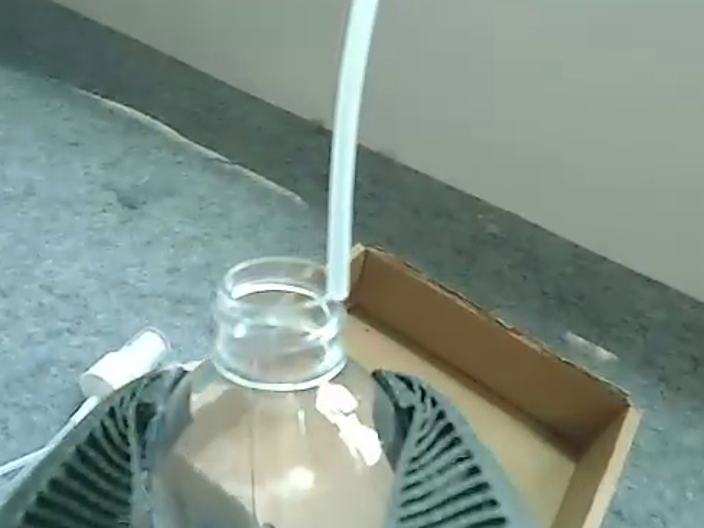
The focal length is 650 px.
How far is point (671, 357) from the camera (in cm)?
38.6
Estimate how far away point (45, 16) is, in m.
0.584
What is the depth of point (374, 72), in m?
0.478
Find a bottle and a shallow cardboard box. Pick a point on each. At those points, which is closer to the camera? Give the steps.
Bottle: at (274, 436), depth ~ 10.4 cm
Shallow cardboard box: at (560, 429), depth ~ 32.1 cm
Comparison: 10.4 < 32.1
Closer to the camera: bottle
